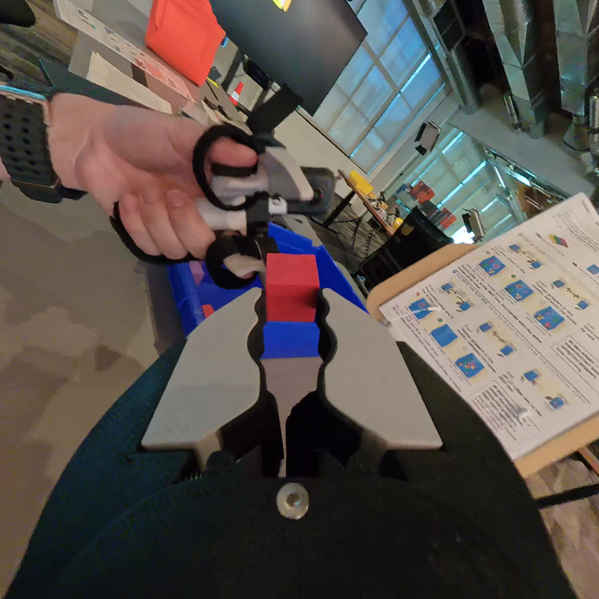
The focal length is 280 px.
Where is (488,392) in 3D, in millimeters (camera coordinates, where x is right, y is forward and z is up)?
(281, 412, -141)

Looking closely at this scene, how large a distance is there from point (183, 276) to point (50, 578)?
11.91 inches

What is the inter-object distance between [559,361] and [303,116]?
5.67 metres

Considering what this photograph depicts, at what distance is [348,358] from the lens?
8.7cm

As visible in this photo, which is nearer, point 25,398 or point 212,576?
point 212,576

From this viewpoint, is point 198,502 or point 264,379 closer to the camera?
point 198,502

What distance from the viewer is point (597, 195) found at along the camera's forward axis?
402.8 cm

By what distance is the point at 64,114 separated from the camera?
0.19 meters

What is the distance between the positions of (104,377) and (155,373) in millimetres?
217

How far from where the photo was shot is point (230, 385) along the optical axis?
76mm

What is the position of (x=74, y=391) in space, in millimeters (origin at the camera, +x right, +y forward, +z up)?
(-187, 220, -77)

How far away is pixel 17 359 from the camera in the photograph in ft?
0.69

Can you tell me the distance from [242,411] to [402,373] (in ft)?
0.15

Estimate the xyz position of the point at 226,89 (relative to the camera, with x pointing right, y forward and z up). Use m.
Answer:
(-0.830, 3.204, 2.349)

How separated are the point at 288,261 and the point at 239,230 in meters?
0.10

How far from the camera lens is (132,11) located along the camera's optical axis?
1.73 meters

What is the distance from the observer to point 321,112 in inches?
200.57

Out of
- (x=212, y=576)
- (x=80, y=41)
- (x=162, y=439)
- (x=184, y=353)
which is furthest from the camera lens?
(x=80, y=41)

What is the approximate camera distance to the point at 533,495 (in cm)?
242.5

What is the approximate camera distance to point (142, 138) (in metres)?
0.18

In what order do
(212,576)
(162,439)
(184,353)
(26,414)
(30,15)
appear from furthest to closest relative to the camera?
(30,15)
(26,414)
(184,353)
(162,439)
(212,576)

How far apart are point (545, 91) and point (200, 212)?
18.443 feet

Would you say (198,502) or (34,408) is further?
(34,408)
